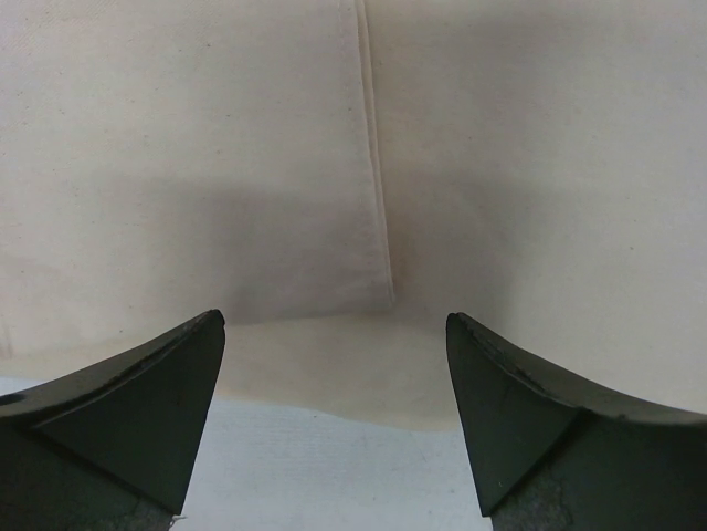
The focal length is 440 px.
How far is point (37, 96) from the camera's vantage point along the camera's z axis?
0.485 feet

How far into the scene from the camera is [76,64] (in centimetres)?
14.5

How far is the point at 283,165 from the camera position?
16.3cm

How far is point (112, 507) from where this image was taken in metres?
0.080

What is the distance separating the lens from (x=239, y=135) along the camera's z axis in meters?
0.157

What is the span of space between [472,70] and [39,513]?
16.6cm

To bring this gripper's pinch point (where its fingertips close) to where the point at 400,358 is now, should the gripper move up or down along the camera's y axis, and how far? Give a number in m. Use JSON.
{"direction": "down", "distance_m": 0.024}

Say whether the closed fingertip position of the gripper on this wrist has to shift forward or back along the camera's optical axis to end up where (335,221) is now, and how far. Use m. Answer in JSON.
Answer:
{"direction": "forward", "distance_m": 0.024}

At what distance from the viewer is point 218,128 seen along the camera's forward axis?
0.512 ft

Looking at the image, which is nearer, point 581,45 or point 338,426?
point 581,45

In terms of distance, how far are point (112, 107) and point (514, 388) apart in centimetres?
15.6

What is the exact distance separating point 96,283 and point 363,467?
15.9 centimetres

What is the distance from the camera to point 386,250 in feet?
0.591

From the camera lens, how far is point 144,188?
0.534 ft

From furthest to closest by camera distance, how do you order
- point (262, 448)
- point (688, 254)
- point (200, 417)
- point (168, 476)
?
point (262, 448) > point (688, 254) > point (200, 417) > point (168, 476)

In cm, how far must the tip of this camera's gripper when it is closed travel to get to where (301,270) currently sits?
3.9

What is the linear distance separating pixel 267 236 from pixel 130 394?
0.316ft

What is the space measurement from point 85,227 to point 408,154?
128mm

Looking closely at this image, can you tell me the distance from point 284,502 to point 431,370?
0.115 metres

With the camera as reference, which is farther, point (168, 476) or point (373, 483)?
point (373, 483)

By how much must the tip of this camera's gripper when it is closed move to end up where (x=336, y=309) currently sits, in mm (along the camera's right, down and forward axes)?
(-1, 0, 41)

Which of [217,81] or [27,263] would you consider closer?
[217,81]

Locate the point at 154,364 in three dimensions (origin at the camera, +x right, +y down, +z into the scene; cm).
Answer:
(-4.4, 2.1, 9.6)

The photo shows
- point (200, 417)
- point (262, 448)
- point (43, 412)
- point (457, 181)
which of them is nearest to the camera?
point (43, 412)

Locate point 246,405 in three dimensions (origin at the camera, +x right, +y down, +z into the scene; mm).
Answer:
(-50, 65, 209)

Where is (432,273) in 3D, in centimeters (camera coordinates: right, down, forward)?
(3.5, 0.1, 18.6)

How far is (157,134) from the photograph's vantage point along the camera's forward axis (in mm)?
155
